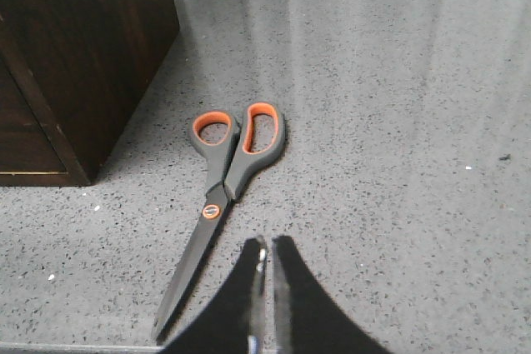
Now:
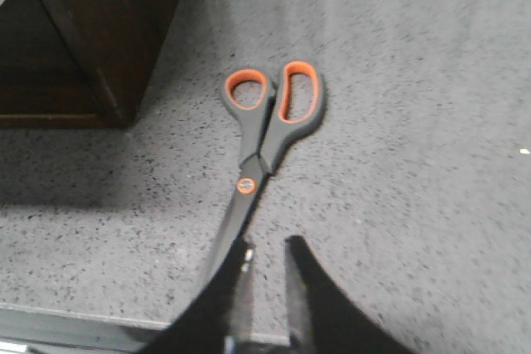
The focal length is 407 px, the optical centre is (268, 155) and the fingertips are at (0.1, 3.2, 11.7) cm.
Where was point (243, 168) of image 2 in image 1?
[209, 197]
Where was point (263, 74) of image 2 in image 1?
[229, 115]
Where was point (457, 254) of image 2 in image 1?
[410, 259]
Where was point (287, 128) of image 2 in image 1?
[250, 159]
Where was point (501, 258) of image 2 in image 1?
[451, 260]
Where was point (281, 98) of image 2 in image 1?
[245, 134]
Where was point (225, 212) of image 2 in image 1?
[191, 238]
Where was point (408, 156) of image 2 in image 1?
[362, 178]
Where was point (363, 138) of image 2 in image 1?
[321, 165]
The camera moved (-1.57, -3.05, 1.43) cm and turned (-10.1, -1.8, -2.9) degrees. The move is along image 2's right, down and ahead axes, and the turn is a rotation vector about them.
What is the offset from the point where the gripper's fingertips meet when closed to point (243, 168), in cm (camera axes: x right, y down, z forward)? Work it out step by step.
Match in image 1: (209, 197)
Lens distortion: small
Without the rotation = (209, 197) rotated by (10.1, 1.8, 2.9) degrees = (222, 122)
Disparity in y = 122 - 168 = -46 px
Pixels from centre = 122 - 155 = -33 px
Depth = (focal length * move down - pixels from centre * move ahead) / disparity = (407 * (-3.05) - (-33) * 1.43) / (-46) = (-1241.35 - (-47.19)) / (-46) = -1194.16 / (-46) = 26.0 cm
Right of the camera = (x - centre x) * depth / focal length = (243 - 268) * 26.0 / 407 = -1.6 cm
Down from the camera = (y - centre y) * depth / focal length = (168 - 155) * 26.0 / 407 = 0.8 cm
Offset = (right, down, depth) - fingertips = (-1.6, 0.8, 26.0) - (0.1, 3.2, 11.7) = (-1.7, -2.4, 14.3) cm
If I closed now, would that point be between the fingertips? no
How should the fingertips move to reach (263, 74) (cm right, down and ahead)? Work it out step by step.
Match in image 1: (229, 115)
Lens distortion: small
Without the rotation = (229, 115) rotated by (10.1, 1.8, 2.9) degrees = (245, 39)
Disparity in y = 39 - 74 = -35 px
Pixels from centre = 39 - 155 = -116 px
Depth = (focal length * move down - pixels from centre * move ahead) / disparity = (407 * (-3.05) - (-116) * 1.43) / (-35) = (-1241.35 - (-165.88)) / (-35) = -1075.47 / (-35) = 30.7 cm
Right of the camera = (x - centre x) * depth / focal length = (263 - 268) * 30.7 / 407 = -0.4 cm
Down from the camera = (y - centre y) * depth / focal length = (74 - 155) * 30.7 / 407 = -6.1 cm
Offset = (right, down, depth) - fingertips = (-0.4, -6.1, 30.7) - (0.1, 3.2, 11.7) = (-0.5, -9.3, 19.0) cm
If I closed now, would that point be between the fingertips? no
